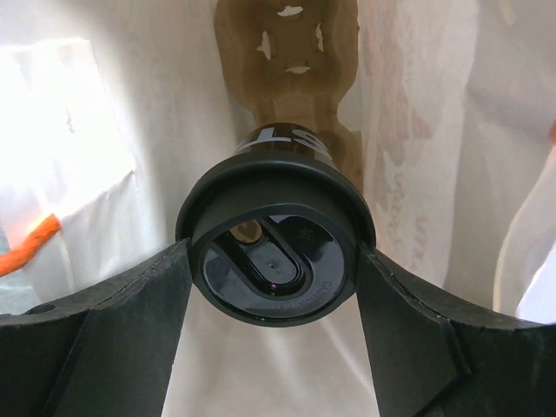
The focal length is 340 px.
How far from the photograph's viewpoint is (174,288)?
124 mm

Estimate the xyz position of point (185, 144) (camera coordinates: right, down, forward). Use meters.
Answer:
(-0.065, -0.041, 0.224)

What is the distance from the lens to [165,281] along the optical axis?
0.115 m

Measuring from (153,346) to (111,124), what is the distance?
137 millimetres

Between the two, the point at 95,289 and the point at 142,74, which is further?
the point at 142,74

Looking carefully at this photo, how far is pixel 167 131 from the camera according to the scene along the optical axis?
216 mm

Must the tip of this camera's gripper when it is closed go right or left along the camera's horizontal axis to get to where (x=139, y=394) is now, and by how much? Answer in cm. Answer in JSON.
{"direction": "left", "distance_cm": 3.6}

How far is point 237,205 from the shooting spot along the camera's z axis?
0.126 meters

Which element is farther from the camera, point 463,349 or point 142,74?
point 142,74

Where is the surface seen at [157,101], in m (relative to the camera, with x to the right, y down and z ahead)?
(-0.078, -0.065, 0.209)

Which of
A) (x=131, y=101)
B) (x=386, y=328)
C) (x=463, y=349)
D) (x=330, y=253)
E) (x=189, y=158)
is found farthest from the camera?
(x=189, y=158)

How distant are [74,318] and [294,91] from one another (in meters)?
0.194

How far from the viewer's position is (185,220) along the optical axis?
0.142 m

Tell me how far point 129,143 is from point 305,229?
0.417 feet

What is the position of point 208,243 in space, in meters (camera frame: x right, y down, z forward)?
(-0.029, 0.014, 0.130)

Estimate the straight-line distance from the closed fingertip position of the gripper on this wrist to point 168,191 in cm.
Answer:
10.2

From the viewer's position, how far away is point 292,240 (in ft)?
0.447

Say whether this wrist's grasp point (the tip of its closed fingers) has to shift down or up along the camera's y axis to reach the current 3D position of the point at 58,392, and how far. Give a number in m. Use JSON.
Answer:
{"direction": "down", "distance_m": 0.017}

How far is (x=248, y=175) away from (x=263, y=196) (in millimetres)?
14

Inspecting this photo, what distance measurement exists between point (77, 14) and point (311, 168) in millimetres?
150

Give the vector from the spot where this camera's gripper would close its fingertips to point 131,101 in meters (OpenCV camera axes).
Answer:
(-0.084, -0.080, 0.050)

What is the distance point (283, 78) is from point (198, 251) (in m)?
0.143

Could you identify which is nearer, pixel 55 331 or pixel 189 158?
pixel 55 331

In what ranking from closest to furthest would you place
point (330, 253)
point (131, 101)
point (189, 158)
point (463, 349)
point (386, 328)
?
point (463, 349) → point (386, 328) → point (330, 253) → point (131, 101) → point (189, 158)

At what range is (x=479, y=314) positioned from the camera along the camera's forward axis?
0.233ft

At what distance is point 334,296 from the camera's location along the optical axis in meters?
0.149

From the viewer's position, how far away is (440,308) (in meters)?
0.077
